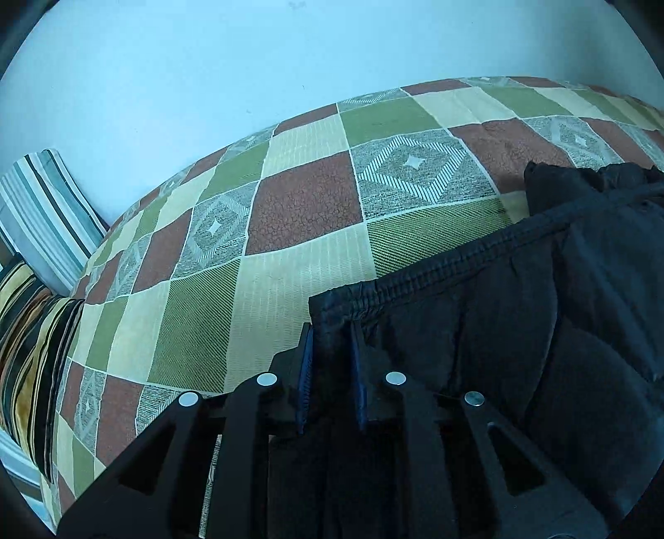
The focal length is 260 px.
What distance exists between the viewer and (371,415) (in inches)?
2.42

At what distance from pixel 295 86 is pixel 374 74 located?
132 mm

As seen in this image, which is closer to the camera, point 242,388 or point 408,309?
point 242,388

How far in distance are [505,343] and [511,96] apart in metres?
0.34

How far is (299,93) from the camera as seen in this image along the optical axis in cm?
35.1

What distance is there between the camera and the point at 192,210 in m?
0.29

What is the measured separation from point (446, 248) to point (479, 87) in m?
0.30

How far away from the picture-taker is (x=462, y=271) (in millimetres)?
114

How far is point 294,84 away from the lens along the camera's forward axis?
13.37 inches

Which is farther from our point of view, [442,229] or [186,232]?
[186,232]

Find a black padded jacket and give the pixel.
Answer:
[518, 331]

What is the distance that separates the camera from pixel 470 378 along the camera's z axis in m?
0.09

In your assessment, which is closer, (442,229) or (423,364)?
(423,364)

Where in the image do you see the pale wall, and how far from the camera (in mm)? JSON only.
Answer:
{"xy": [207, 83], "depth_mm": 330}

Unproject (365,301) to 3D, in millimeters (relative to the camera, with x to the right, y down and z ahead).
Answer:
(16, 13, 116)

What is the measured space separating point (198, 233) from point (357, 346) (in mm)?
233

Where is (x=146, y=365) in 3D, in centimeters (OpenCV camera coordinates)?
(-16.5, 8.3, 17.4)

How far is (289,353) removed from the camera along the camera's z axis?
9.2cm

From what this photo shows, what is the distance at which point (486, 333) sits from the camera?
0.10m
